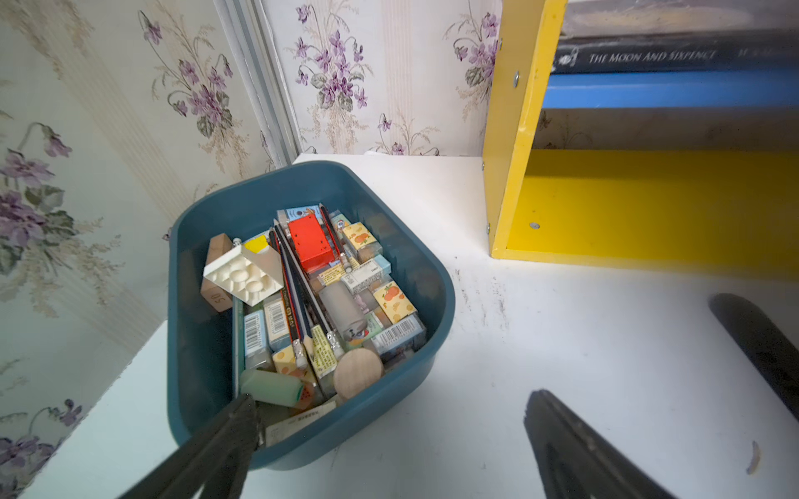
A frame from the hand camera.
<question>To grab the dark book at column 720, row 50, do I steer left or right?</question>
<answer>right</answer>
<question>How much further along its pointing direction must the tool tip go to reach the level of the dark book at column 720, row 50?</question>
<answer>13 centimeters</answer>
